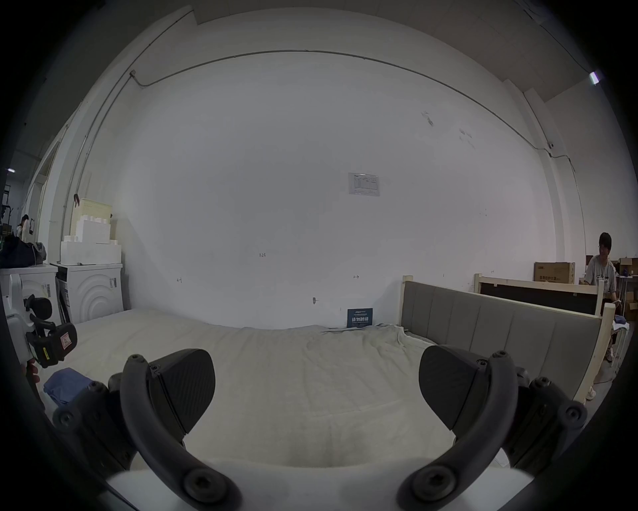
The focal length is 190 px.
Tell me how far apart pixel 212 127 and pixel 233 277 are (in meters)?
1.22

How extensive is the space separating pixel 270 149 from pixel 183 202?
0.75 metres

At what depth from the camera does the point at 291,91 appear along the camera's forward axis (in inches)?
47.00

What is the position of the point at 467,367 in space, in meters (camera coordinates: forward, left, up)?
(0.049, -0.057, -0.043)

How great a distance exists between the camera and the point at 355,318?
1.21m

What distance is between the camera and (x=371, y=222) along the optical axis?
1.24m

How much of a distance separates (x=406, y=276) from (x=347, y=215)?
0.57 m

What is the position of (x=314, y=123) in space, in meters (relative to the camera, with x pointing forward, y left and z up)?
(1.208, 0.036, 0.999)

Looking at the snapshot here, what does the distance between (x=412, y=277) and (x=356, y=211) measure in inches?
22.98

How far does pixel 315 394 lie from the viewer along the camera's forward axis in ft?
1.65

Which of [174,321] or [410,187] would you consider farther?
[410,187]

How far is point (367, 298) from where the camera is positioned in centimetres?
122.6

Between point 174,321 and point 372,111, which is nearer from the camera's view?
point 174,321

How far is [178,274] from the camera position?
1113 mm

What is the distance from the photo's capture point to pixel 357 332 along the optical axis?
104.1 centimetres

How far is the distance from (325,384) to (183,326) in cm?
92.0

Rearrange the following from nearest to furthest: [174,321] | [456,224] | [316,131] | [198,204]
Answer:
[174,321] < [198,204] < [316,131] < [456,224]

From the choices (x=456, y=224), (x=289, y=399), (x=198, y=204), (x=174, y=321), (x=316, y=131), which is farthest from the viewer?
(x=456, y=224)

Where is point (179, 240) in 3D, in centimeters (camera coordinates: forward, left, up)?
(111.8, 101.1, 11.2)

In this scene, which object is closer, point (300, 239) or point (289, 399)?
point (289, 399)

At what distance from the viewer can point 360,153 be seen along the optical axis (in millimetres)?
1237

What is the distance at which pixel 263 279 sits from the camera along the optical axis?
1.17 metres

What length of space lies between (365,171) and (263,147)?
2.468ft
